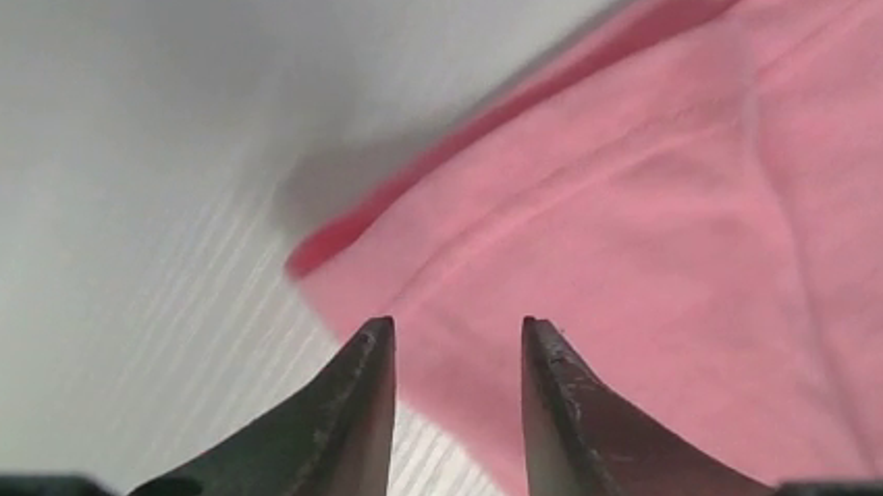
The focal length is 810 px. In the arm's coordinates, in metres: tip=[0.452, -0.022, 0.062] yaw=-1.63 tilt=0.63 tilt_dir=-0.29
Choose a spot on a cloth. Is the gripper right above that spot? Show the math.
Cloth: pixel (807, 198)
Where the gripper would land: (427, 266)
Gap right in the picture ≈ 0.097 m
Gap up in the picture ≈ 0.012 m
Picture right, in the arm's axes = (cos(yaw), sin(yaw)) = (cos(-1.63), sin(-1.63)) = (-0.059, -0.998)
Picture up, in the arm's axes = (-sin(yaw), cos(yaw)) = (0.998, -0.059)
Move = gap right × picture right + gap up × picture up = 0.097 × (-0.059, -0.998) + 0.012 × (0.998, -0.059) = (0.006, -0.098) m
Goal = tip + move = (0.452, -0.022) + (0.006, -0.098) = (0.458, -0.120) m
Distance to move = √(0.006² + (-0.098)²) = 0.098 m
Lined up (within 0.02 m)? 0.098 ≥ 0.02, so no
